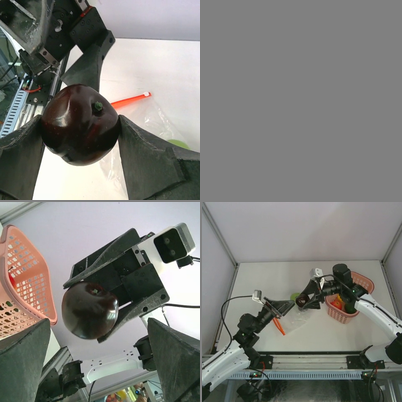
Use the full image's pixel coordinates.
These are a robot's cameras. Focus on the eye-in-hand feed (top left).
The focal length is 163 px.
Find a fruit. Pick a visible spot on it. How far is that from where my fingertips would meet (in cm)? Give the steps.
Where the fingertips would meet: pixel (80, 118), depth: about 14.9 cm
Fruit: pixel (79, 123), depth: about 11.3 cm
Ahead = object depth - fingertip depth = 11.3 - 14.9 = -3.6 cm
Right of the fingertips: about 0.0 cm
Down from the fingertips: about 0.0 cm
Distance = sqrt(ahead^2 + right^2 + down^2) = sqrt((-3.6)^2 + 0.0^2 + 0.0^2) = 3.6 cm
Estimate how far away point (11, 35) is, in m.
0.143
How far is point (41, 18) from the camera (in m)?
0.132
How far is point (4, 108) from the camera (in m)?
0.535
